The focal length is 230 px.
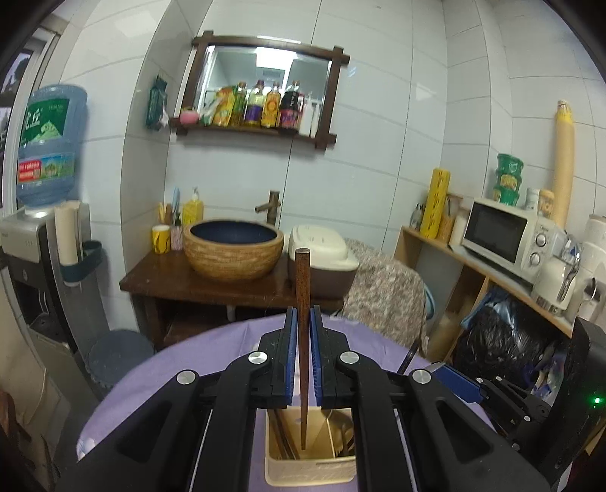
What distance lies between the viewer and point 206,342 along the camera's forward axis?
18.35 inches

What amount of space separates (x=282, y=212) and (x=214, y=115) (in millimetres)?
563

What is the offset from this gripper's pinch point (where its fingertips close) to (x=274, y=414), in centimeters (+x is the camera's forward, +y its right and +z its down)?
(7.0, -3.1, 13.4)

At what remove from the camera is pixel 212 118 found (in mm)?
812

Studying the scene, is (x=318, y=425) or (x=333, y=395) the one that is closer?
(x=333, y=395)

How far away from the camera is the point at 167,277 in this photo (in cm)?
70.9

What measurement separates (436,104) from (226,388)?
159.0 centimetres

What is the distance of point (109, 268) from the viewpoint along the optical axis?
2.100 feet

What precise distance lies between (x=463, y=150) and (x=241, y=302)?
133.0 cm

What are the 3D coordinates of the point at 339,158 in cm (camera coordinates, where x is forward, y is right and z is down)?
(106.9, 17.8, -46.9)

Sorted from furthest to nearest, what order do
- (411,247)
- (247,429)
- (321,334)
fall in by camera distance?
(411,247)
(321,334)
(247,429)

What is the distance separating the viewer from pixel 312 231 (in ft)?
2.69

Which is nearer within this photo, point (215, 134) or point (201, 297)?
point (201, 297)

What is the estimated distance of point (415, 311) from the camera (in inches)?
34.14

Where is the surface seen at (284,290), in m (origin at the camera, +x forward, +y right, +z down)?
(0.777, -0.064, 0.123)

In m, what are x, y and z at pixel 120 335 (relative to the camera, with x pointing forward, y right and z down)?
(0.669, -0.729, 0.327)

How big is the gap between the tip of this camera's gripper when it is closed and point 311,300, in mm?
635

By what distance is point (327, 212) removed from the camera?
45.60 inches

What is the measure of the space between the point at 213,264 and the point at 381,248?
37.44 inches

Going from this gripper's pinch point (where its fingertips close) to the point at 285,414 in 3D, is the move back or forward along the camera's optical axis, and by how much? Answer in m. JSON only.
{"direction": "forward", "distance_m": 0.086}

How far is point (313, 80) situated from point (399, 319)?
116.7 cm

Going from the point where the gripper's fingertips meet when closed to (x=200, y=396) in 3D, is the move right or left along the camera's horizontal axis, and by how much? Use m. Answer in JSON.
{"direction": "left", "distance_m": 0.033}

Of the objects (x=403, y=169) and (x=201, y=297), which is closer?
(x=201, y=297)

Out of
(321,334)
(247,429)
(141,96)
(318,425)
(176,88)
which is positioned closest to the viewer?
(247,429)

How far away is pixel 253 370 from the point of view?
0.07m

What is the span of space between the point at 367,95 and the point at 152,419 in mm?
1318

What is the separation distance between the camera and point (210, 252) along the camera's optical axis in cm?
67.8
